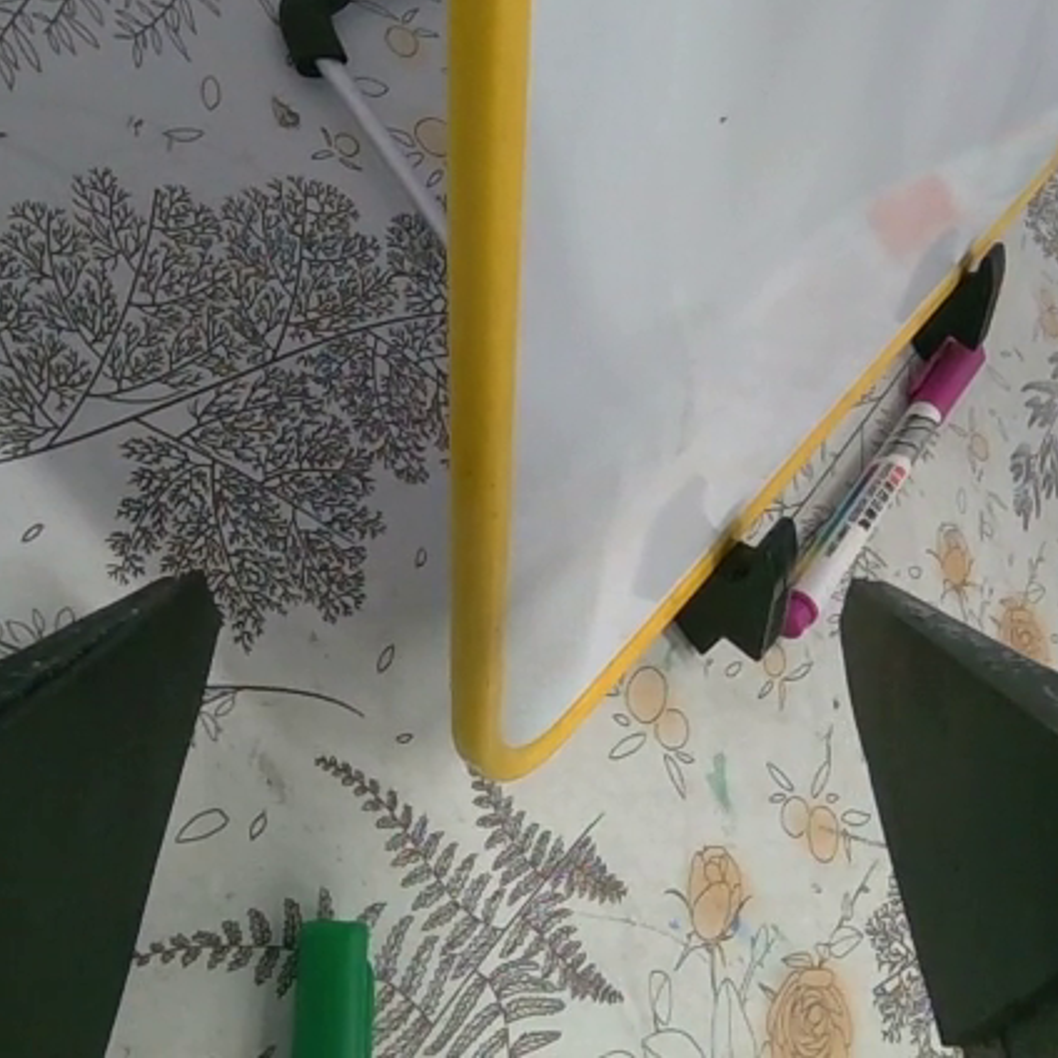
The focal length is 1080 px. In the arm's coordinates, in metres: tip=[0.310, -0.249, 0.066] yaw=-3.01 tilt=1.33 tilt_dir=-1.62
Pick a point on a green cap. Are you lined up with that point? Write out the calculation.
Green cap: pixel (328, 989)
Going straight down, the gripper lands at: (521, 605)
Gap right in the picture ≈ -0.002 m
Gap up in the picture ≈ -0.050 m
Picture right, in the arm's axes = (cos(yaw), sin(yaw)) = (cos(-3.01), sin(-3.01)) = (-0.991, -0.131)
Picture up, in the arm's axes = (-sin(yaw), cos(yaw)) = (0.131, -0.991)
Move = gap right × picture right + gap up × picture up = -0.002 × (-0.991, -0.131) + (-0.050) × (0.131, -0.991) = (-0.005, 0.050) m
Target = tip + move = (0.310, -0.249) + (-0.005, 0.050) = (0.305, -0.199) m
Distance to move = √((-0.005)² + 0.050²) = 0.050 m
Lined up (within 0.02 m)? 0.050 ≥ 0.02, so no
